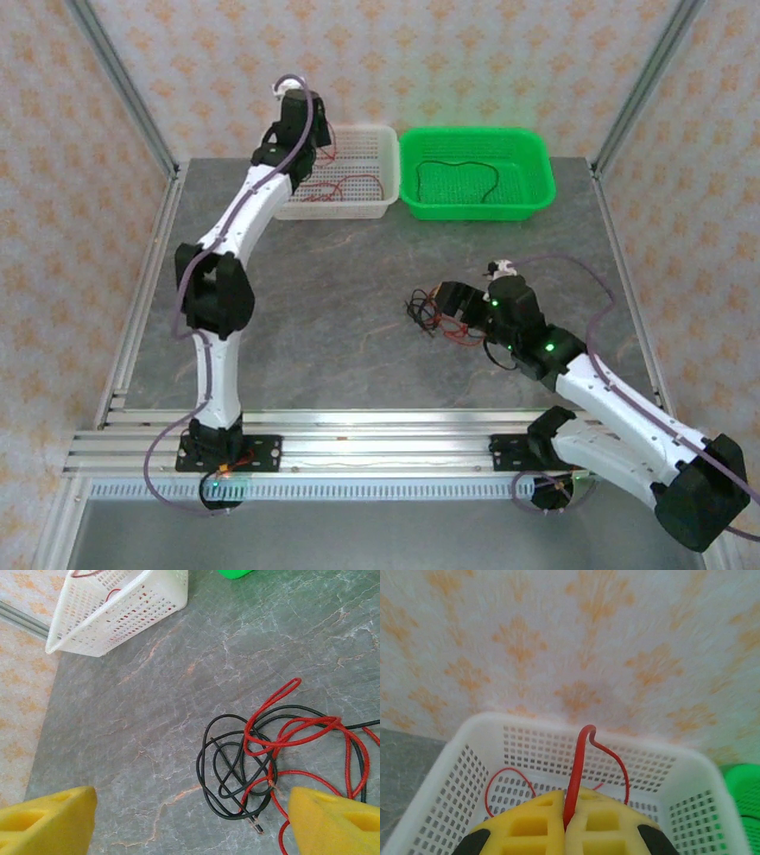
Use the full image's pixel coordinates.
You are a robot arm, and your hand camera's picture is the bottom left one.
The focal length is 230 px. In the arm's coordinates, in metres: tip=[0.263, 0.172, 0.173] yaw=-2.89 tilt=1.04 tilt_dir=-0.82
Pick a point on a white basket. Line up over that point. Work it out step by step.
White basket: at (113, 605)
Where the gripper would land: (305, 803)
Gap right in the picture ≈ -0.191 m
Gap up in the picture ≈ 0.278 m
Picture right, in the arm's axes = (cos(yaw), sin(yaw)) = (cos(-2.89), sin(-2.89)) = (-0.969, -0.249)
Picture up, in the arm's axes = (-sin(yaw), cos(yaw)) = (0.249, -0.969)
Move = gap right × picture right + gap up × picture up = -0.191 × (-0.969, -0.249) + 0.278 × (0.249, -0.969) = (0.254, -0.222) m
Target = tip + move = (0.263, 0.172) + (0.254, -0.222) = (0.517, -0.050) m
Length of the move = √(0.254² + (-0.222)²) = 0.337 m
Lined up before the move (within 0.02 m)? 0.337 ≥ 0.02, so no
